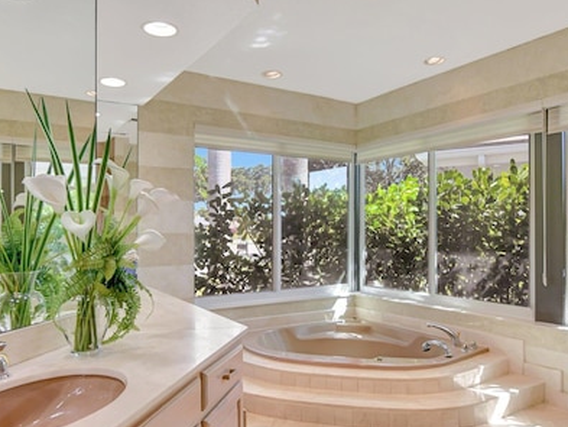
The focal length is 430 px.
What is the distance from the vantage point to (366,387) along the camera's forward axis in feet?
9.46

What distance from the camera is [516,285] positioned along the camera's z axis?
11.1ft

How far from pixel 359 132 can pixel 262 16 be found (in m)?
2.15

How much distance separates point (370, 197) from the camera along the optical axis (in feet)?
15.1

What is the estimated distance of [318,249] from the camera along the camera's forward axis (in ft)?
14.7

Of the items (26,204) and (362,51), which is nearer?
(26,204)

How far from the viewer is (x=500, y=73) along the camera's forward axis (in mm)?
3391

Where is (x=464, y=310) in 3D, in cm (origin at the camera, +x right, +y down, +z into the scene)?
(155, 84, 366)

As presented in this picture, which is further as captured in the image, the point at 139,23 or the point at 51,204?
the point at 139,23

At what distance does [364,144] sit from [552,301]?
7.47 ft

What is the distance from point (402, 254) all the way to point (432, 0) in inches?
93.6

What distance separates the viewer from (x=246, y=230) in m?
4.05

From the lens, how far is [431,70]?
146 inches

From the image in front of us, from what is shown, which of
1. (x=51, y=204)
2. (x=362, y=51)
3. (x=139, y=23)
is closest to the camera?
(x=51, y=204)

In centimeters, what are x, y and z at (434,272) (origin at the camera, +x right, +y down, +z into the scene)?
(139, 56, 397)

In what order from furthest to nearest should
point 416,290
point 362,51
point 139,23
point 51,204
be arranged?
point 416,290
point 362,51
point 139,23
point 51,204

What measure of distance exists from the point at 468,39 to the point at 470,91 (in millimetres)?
571

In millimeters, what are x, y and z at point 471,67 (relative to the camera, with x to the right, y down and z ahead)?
(1536, -1190, 3575)

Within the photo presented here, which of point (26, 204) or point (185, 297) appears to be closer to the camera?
point (26, 204)

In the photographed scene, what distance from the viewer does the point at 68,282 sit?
1.44 m

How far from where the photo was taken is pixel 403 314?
400 centimetres

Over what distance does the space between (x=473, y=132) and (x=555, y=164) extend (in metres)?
0.70

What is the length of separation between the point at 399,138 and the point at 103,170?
312cm
